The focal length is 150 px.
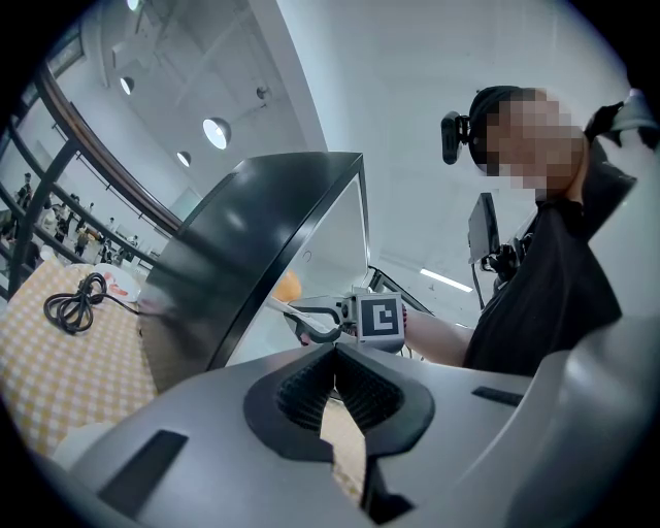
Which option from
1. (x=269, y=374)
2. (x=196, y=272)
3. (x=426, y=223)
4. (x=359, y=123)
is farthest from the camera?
(x=426, y=223)

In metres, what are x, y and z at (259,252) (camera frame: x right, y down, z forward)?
(-0.078, -0.014, 0.157)

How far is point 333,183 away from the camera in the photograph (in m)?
0.19

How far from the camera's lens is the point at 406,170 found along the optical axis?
224.8cm

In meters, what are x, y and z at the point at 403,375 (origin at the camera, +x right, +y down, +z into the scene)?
(0.034, 0.053, 0.061)

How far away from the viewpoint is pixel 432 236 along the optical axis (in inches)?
119.79

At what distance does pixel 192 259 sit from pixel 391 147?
9.475ft

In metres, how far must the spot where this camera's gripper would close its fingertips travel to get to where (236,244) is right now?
0.16

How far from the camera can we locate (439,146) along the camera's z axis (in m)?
1.65

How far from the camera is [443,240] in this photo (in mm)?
2942

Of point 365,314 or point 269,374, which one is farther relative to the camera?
point 365,314

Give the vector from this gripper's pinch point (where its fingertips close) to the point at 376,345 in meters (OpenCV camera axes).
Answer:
(0.043, 0.039, 0.053)

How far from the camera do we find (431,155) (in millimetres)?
1818

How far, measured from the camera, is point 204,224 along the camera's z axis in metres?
0.23

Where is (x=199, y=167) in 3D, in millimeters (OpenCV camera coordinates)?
(-2666, -1968, 2256)

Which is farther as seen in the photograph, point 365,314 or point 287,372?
point 365,314

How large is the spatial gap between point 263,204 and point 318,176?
8.6 centimetres

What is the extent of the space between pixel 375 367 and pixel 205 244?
258mm

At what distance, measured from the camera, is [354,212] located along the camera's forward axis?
0.30 m

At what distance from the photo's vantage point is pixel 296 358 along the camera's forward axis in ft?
0.27

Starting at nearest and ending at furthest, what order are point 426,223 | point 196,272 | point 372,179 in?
point 196,272 < point 372,179 < point 426,223

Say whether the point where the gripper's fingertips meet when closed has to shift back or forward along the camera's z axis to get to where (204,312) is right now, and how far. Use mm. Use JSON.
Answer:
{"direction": "forward", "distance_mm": 28}

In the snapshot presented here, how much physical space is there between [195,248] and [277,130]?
1.93m

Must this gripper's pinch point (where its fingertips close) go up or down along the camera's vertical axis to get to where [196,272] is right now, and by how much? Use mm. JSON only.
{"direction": "up", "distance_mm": 43}

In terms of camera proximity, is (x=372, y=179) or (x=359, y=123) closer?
(x=359, y=123)

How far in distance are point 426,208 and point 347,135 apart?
2151mm

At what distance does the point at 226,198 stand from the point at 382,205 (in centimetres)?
310.8
